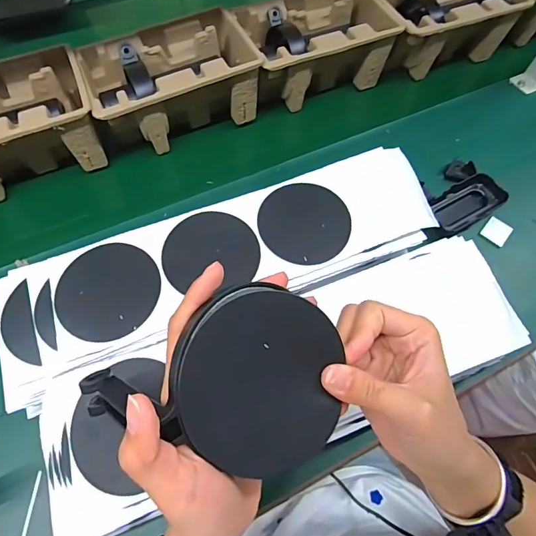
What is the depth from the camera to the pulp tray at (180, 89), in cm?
56.4
